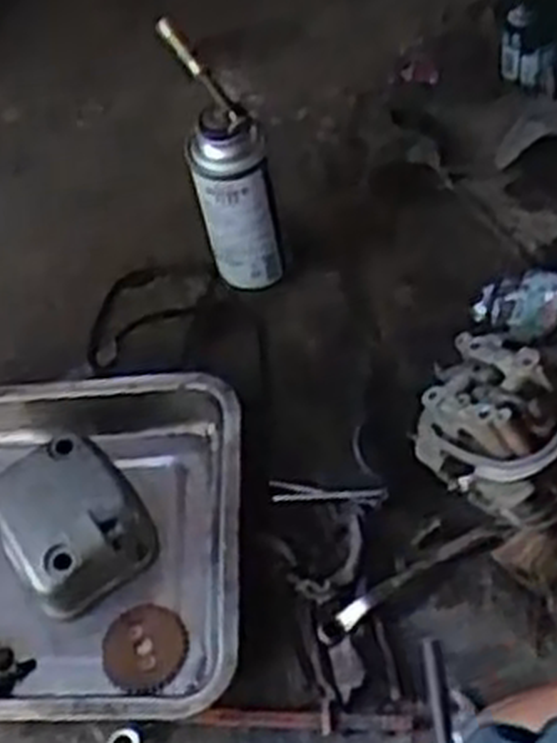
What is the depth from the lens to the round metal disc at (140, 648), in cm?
79.2
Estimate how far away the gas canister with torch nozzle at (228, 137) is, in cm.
89.7
